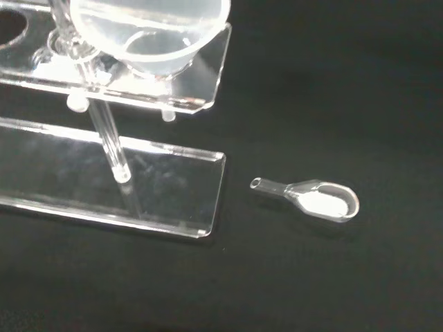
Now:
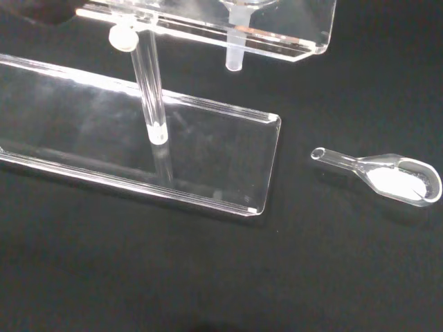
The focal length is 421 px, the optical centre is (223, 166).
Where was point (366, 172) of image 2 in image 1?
[296, 196]
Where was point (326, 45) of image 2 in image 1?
[212, 101]
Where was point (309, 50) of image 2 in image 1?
[200, 105]
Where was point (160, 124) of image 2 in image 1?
[123, 166]
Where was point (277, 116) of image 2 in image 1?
[222, 154]
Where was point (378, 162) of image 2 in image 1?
[304, 187]
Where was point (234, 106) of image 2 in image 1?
[187, 148]
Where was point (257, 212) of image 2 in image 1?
[206, 233]
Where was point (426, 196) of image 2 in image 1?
[347, 213]
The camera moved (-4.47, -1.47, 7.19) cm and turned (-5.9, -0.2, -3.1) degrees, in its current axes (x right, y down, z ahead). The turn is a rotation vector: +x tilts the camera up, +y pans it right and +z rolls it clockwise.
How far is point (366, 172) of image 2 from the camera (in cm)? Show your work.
Same point in image 1: (296, 196)
Lens distortion: small
With the camera's turn undone = (296, 196) rotated by (5.9, 0.2, 3.1) degrees = (297, 157)
Parallax in x = 297 − 366 = -69 px
Pixels from centre = 297 − 223 = 74 px
Depth = (focal length × move right − pixels from centre × move ahead) / parallax = (421 × (-4.47) − 74 × 7.19) / (-69) = (-1881.87 − 532.06) / (-69) = -2413.93 / (-69) = 35.0 cm
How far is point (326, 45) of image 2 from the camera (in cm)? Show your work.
Same point in image 1: (212, 101)
Lens distortion: small
With the camera's turn undone = (212, 101) rotated by (5.9, 0.2, 3.1) degrees = (218, 55)
Parallax in x = 218 − 326 = -108 px
Pixels from centre = 218 − 223 = -5 px
Depth = (focal length × move right − pixels from centre × move ahead) / parallax = (421 × (-4.47) − (-5) × 7.19) / (-108) = (-1881.87 − (-35.95)) / (-108) = -1845.92 / (-108) = 17.1 cm
